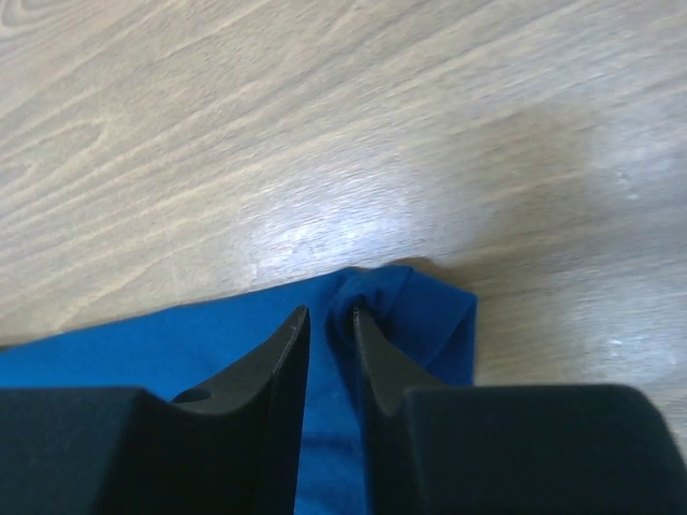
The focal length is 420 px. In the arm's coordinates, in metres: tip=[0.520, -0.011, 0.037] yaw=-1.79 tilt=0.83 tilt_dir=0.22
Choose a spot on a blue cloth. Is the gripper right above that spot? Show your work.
Blue cloth: at (162, 346)
Where the gripper would land: (342, 308)
Error right in the image ~ -0.108 m
Error up in the image ~ -0.032 m
Image right, in the arm's axes = (cos(yaw), sin(yaw)) = (cos(-1.79), sin(-1.79)) = (-0.217, -0.976)
Image up, in the arm's axes = (-sin(yaw), cos(yaw)) = (0.976, -0.217)
Move = error right * image right + error up * image up = -0.108 * (-0.217, -0.976) + (-0.032) * (0.976, -0.217) = (-0.008, 0.112) m
New position = tip + move = (0.520, -0.011) + (-0.008, 0.112) = (0.512, 0.101) m
Length of the move = sqrt((-0.008)**2 + 0.112**2) = 0.112 m
Lined up (within 0.02 m)? 0.112 >= 0.02, so no
